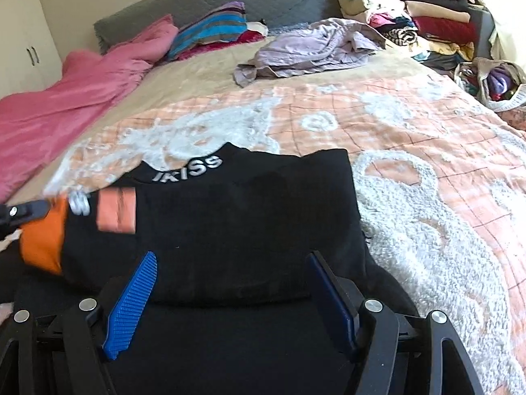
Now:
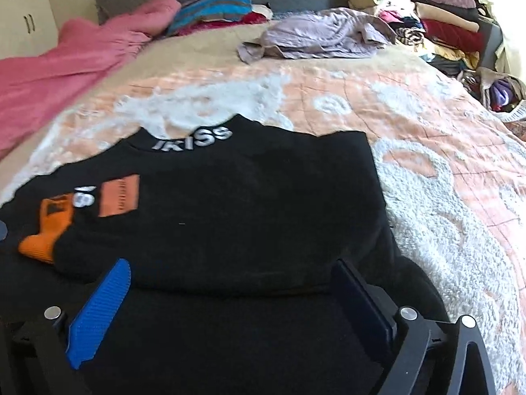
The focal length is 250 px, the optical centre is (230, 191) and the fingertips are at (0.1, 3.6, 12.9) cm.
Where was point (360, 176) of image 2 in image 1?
[337, 193]
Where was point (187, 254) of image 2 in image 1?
[181, 272]
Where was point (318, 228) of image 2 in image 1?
[296, 243]
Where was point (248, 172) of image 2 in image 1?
[235, 197]
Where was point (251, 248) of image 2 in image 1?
[237, 264]
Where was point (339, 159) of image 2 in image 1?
[319, 178]
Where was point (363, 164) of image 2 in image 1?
[341, 181]
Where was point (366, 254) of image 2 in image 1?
[340, 265]
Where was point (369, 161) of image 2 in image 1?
[347, 177]
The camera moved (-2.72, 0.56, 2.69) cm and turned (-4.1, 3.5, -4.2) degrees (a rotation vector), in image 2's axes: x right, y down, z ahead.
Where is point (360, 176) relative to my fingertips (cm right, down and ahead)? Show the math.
Same point in image 1: (337, 193)
Lens distortion: too large to triangulate
Estimated depth ≈ 19.3 cm
Right of the camera ≈ 11.1 cm
Down from the camera ≈ -1.2 cm
Offset = (right, down, depth) − fingertips = (11.1, -1.2, 19.3) − (0.1, 3.6, 12.9) = (11.0, -4.8, 6.4) cm
Would closing now pinch that exact spot? no
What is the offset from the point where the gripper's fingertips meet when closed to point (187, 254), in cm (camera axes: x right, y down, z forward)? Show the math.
Same point in image 1: (181, 272)
Lens distortion: too large to triangulate
Estimated depth ≈ 17.5 cm
Right of the camera ≈ -3.1 cm
Down from the camera ≈ 4.6 cm
Offset = (right, down, depth) − fingertips = (-3.1, 4.6, 17.5) − (0.1, 3.6, 12.9) = (-3.2, 1.0, 4.6) cm
Would closing now pinch that exact spot? no
